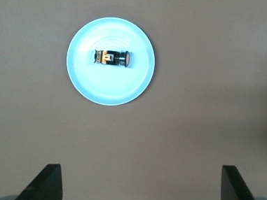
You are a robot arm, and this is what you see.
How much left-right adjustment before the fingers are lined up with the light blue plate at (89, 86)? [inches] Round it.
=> The lateral move that lines the hand up with the light blue plate at (89, 86) is 5 in left.
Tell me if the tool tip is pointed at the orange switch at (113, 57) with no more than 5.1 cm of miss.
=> no
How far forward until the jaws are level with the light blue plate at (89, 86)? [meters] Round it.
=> In the pointing direction, the distance still to close between the jaws and the light blue plate at (89, 86) is 0.42 m.
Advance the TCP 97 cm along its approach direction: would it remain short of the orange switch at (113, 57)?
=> no
